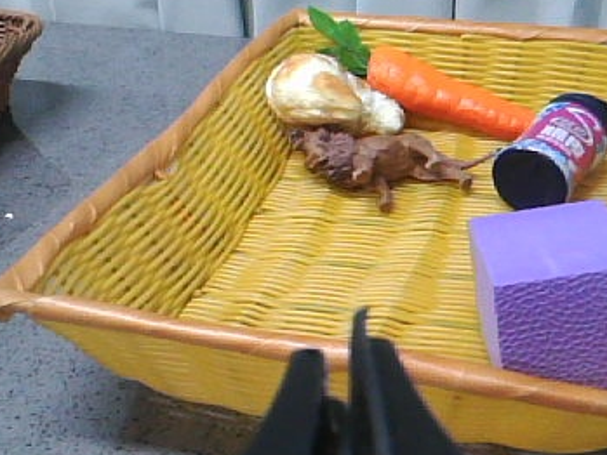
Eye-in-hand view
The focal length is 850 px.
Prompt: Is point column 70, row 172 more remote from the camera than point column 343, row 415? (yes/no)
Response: Yes.

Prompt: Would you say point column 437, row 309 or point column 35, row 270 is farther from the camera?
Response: Point column 437, row 309.

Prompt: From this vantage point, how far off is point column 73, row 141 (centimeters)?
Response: 61.9 centimeters.

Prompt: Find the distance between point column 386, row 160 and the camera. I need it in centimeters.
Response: 51.6 centimeters.

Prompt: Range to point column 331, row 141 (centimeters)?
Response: 52.0 centimeters.

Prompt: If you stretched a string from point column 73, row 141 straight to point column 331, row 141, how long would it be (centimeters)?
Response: 20.7 centimeters.

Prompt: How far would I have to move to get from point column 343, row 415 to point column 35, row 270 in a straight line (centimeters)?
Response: 27.5 centimeters.

